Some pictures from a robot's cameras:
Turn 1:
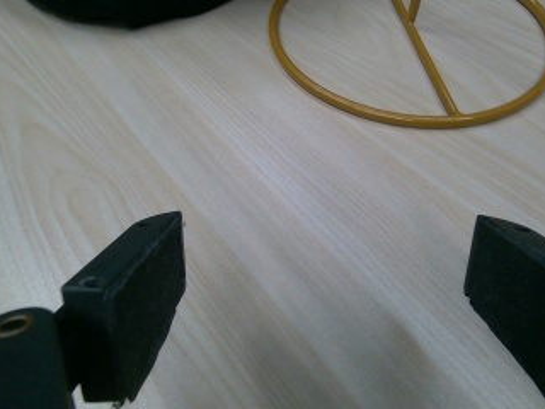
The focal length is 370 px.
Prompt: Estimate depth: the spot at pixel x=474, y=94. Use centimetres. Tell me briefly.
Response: Roughly 18.0 cm from the viewpoint.

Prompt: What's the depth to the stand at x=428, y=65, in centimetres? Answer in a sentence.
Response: I'd say 19.1 cm.

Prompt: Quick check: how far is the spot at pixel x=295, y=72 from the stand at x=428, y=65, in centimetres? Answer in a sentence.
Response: I get 7.1 cm.

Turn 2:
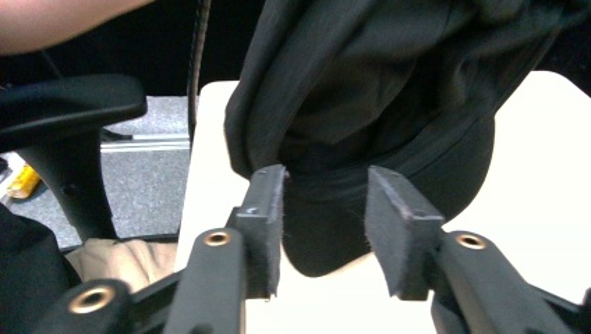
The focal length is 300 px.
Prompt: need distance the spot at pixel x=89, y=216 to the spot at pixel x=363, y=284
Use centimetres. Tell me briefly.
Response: roughly 42.7 cm

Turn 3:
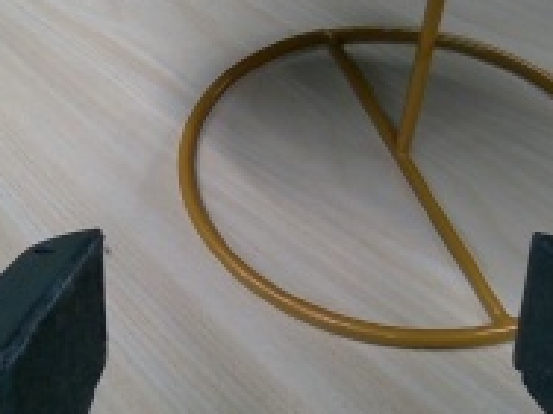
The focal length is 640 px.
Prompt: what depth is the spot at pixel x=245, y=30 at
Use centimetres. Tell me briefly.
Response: 29.0 cm from the camera.

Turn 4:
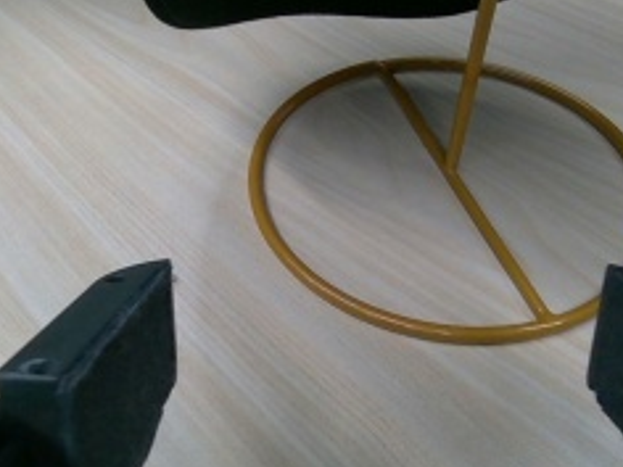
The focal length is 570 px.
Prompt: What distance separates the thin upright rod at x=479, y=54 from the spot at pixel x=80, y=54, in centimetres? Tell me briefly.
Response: Roughly 19.9 cm.

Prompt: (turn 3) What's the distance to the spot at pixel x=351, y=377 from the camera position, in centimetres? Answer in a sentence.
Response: That's 18.0 cm.

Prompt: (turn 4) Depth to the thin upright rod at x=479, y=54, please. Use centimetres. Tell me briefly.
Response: Somewhere near 19.5 cm.

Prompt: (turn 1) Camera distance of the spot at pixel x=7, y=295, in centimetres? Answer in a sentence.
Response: I'd estimate 13.7 cm.

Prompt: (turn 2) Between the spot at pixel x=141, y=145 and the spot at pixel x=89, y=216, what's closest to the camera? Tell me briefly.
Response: The spot at pixel x=89, y=216.

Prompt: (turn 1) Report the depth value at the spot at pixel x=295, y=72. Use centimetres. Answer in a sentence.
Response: Its depth is about 19.0 cm.

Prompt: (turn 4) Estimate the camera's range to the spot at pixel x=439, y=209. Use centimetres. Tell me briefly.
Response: 22.1 cm, roughly.

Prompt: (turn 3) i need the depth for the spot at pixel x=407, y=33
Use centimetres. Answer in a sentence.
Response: It's roughly 28.6 cm from the lens.

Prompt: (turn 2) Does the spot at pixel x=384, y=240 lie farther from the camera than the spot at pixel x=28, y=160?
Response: no

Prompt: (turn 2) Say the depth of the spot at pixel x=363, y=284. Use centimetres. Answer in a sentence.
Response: The spot at pixel x=363, y=284 sits about 26.6 cm away.

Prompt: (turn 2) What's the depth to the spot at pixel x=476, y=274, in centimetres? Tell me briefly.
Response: 5.6 cm.

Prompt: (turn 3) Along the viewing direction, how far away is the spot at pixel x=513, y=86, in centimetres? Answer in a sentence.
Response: Its depth is about 26.8 cm.

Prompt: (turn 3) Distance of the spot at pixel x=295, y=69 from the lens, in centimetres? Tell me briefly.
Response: About 27.2 cm.

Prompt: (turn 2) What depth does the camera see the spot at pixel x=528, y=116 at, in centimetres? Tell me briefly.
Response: About 42.4 cm.

